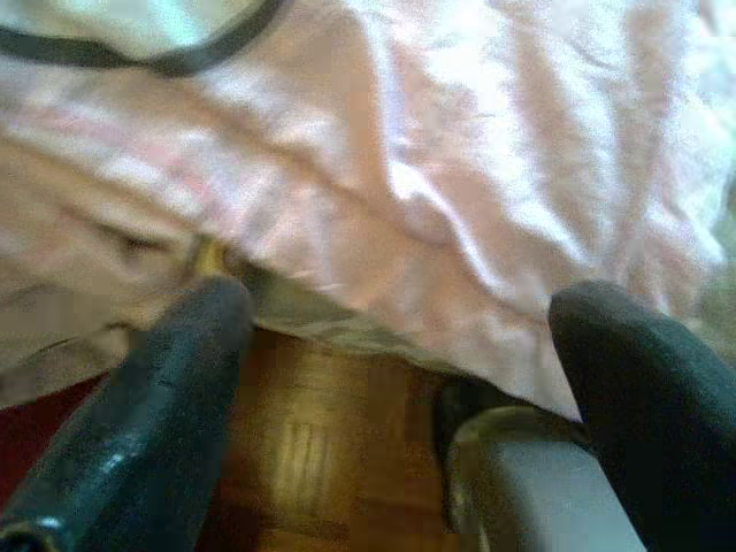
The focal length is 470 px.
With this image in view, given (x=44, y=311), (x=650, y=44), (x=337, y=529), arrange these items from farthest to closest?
(x=337, y=529)
(x=44, y=311)
(x=650, y=44)

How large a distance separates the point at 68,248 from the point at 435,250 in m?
0.177

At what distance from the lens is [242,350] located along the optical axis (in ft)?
0.320

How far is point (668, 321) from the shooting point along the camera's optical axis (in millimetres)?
74

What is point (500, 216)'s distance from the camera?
218 millimetres

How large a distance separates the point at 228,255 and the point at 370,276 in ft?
0.237

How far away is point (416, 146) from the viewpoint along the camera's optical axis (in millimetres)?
217

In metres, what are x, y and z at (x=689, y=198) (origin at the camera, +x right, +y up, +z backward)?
(0.152, 0.037, -0.213)

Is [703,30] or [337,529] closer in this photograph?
[703,30]

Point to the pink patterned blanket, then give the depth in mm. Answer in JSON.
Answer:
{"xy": [460, 151], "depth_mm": 218}

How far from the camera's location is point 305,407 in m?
0.665

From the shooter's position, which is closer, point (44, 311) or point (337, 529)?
point (44, 311)

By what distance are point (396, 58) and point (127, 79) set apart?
0.116 m

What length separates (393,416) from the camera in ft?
2.139

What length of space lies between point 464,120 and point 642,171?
86mm

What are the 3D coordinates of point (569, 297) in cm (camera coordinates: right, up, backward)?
(4.2, -0.4, -9.4)

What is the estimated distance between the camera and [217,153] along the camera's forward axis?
203 millimetres

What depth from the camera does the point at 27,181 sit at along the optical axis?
0.651 feet
